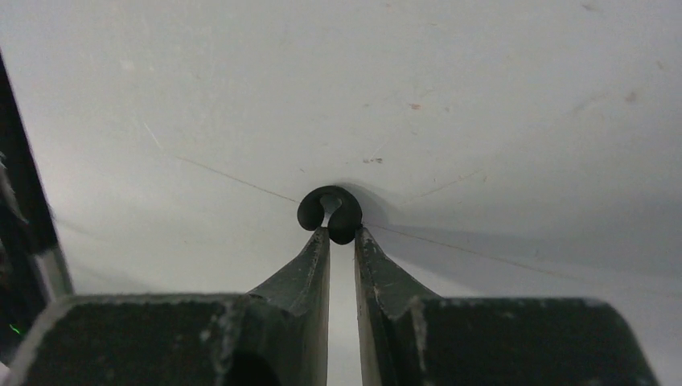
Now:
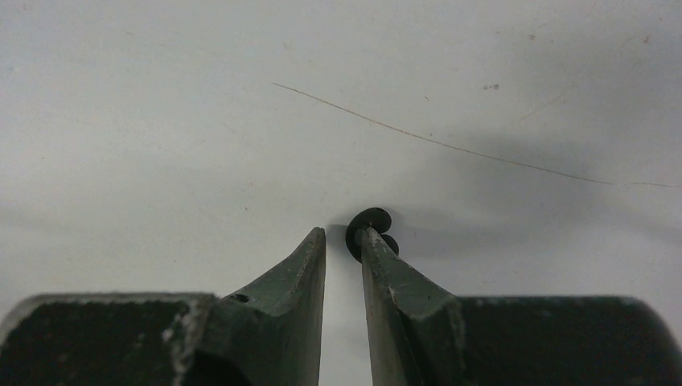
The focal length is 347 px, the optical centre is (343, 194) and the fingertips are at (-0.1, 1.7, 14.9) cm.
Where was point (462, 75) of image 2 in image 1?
[334, 149]
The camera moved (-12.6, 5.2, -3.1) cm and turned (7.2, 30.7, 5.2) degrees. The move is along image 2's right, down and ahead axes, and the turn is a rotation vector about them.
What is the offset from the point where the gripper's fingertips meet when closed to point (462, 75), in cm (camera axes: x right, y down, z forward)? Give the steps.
In image 1: (334, 149)
Lens distortion: small
Without the rotation = (334, 149) rotated by (-7.2, -30.7, -5.2) degrees = (123, 201)
Shift in x = 123 - 462 = -339 px
Pixels from centre = 123 - 343 = -220 px
Depth = (focal length * move right - pixels from centre * move ahead) / shift = (347 * (-12.6) - (-220) * (-3.1)) / (-339) = (-4372.2 - 682) / (-339) = -5054.2 / (-339) = 14.9 cm
Right of the camera = (x - centre x) * depth / focal length = (462 - 343) * 14.9 / 347 = 5.1 cm
Down from the camera = (y - centre y) * depth / focal length = (75 - 194) * 14.9 / 347 = -5.1 cm
Offset = (right, down, depth) - fingertips = (5.1, -5.1, 14.9) - (-0.1, 1.7, 14.9) = (5.2, -6.8, 0.0) cm
Would closing now pinch that exact spot? no
